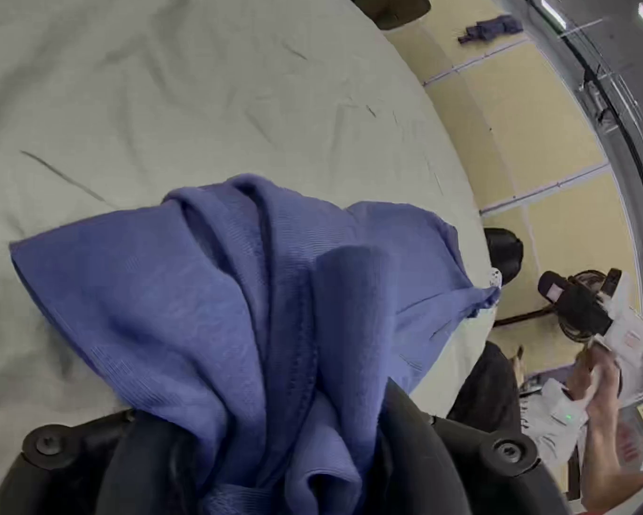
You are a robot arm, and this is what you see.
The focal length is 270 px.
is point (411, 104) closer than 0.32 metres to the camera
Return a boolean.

false

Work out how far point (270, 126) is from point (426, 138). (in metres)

0.535 metres

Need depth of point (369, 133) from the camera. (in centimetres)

28.9 centimetres

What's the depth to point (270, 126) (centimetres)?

15.9 centimetres

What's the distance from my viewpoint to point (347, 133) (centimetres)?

24.3 centimetres

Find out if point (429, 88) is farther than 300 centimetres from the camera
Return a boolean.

false

